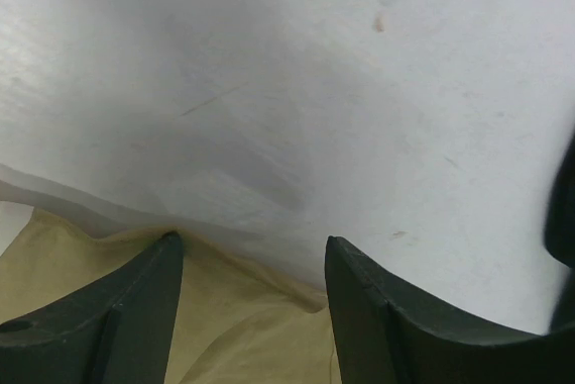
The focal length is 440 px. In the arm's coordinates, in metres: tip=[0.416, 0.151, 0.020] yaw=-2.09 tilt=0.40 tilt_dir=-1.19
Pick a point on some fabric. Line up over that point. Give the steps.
Fabric: at (253, 378)
Spot straight below the gripper: (247, 226)
Gap right in the picture ≈ 0.001 m
Gap up in the picture ≈ -0.081 m
Picture right, in the arm's axes = (cos(yaw), sin(yaw)) = (cos(-2.09), sin(-2.09)) = (-0.496, -0.868)
Picture up, in the arm's axes = (-sin(yaw), cos(yaw)) = (0.868, -0.496)
Move = gap right × picture right + gap up × picture up = 0.001 × (-0.496, -0.868) + (-0.081) × (0.868, -0.496) = (-0.071, 0.039) m
New position = tip + move = (0.416, 0.151) + (-0.071, 0.039) = (0.345, 0.190) m
Length of the move = √((-0.071)² + 0.039²) = 0.081 m
Lined up to begin with (within 0.02 m)? 0.081 ≥ 0.02, so no
